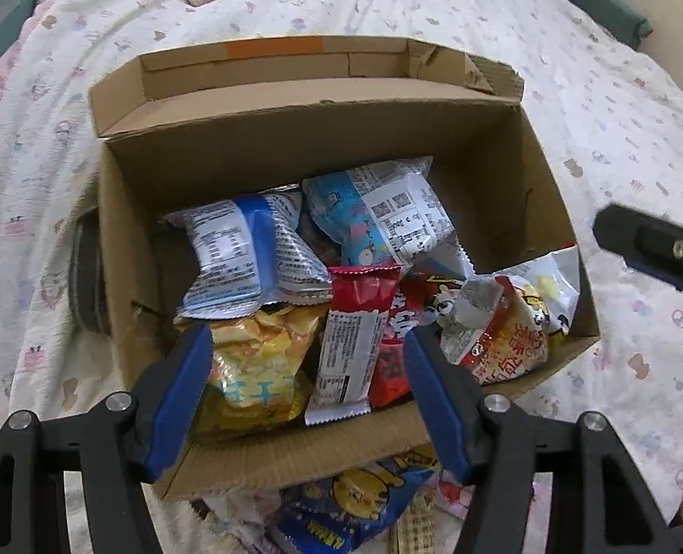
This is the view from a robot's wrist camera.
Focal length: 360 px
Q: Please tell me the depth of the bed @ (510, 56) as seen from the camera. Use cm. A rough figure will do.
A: 45
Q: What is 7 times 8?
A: 56
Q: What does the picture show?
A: An open cardboard box holding several colourful snack packets, seen from above with gripper fingers in front.
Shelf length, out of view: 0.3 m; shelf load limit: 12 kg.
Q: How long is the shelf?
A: The shelf is 0.3 m long.
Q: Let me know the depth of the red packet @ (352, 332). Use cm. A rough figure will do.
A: 20
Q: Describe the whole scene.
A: An open brown cardboard box of shiny, colourful packets sits on a pale cloth with a small printed pattern. More packets lie just outside the box at the bottom of the view. Black and blue gripper fingers reach in from the lower edge, and another dark part shows at the right.
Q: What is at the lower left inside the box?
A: A shiny yellow packet
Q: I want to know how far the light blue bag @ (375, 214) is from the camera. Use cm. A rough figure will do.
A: 22
